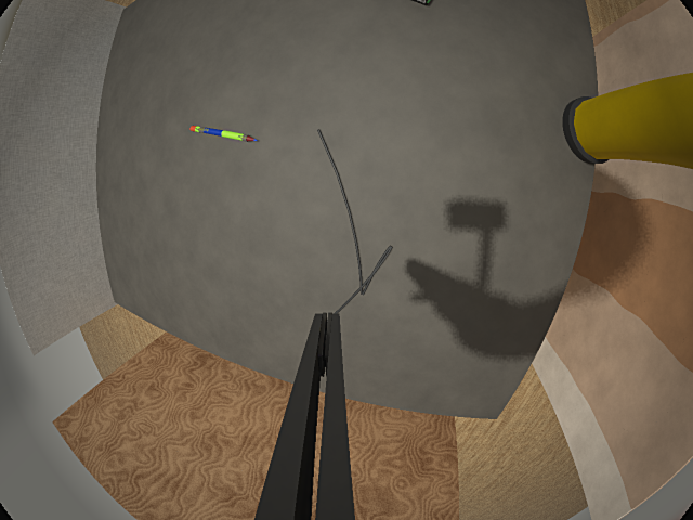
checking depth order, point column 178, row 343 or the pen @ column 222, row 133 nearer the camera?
Going with the pen @ column 222, row 133.

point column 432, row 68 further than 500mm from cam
No

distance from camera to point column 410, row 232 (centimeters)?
Around 31.8cm.

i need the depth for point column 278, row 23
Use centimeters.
Estimated at 26.0cm.

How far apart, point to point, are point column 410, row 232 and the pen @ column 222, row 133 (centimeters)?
Approximately 29.9cm.

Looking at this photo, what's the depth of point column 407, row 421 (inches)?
Approximately 24.2in.

